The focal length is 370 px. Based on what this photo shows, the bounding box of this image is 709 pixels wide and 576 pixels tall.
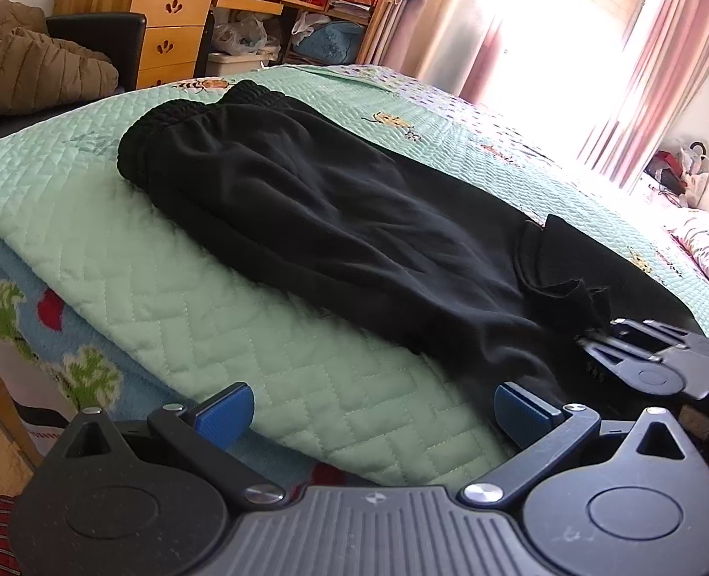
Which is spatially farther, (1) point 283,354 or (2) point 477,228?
(2) point 477,228

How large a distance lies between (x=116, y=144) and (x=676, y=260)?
4.549ft

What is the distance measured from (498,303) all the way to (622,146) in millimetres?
2644

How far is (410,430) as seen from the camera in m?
0.173

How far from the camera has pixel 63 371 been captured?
166mm

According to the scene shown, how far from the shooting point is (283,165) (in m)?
0.270

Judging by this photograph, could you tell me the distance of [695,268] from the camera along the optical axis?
3.236 ft

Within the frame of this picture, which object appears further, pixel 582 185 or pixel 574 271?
pixel 582 185

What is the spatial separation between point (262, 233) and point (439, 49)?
236.3cm

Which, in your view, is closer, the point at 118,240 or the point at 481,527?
the point at 481,527

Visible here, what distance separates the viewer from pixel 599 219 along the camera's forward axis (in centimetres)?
72.5

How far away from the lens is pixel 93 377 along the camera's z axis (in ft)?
0.541

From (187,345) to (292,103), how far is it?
0.287m

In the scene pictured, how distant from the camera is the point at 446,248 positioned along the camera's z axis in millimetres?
286

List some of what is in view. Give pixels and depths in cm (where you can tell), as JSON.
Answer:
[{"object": "blue patterned blanket", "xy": [34, 326]}, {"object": "gathered waistband", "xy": [170, 120], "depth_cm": 23.0}, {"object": "wooden desk", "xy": [170, 26], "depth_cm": 95.5}, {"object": "mint-green quilted bedspread", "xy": [230, 302], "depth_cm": 19.9}]

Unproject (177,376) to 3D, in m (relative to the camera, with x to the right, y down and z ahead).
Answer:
(-0.086, 0.042, 0.163)

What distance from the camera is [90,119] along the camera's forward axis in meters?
0.303

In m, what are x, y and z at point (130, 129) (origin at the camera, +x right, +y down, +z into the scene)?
(-0.174, -0.122, 0.232)
